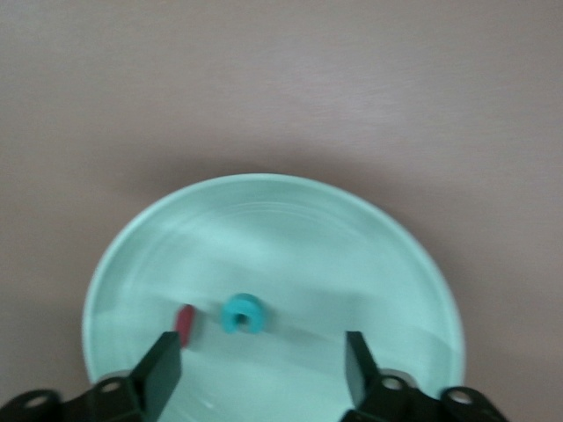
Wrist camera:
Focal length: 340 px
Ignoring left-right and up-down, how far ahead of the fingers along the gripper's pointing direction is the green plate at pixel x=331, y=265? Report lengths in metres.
0.025 metres
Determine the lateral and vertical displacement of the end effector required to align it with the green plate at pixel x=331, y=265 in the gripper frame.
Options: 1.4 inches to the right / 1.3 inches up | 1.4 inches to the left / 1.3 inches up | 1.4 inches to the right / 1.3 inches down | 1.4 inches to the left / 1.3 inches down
1.4 inches to the right / 1.3 inches up
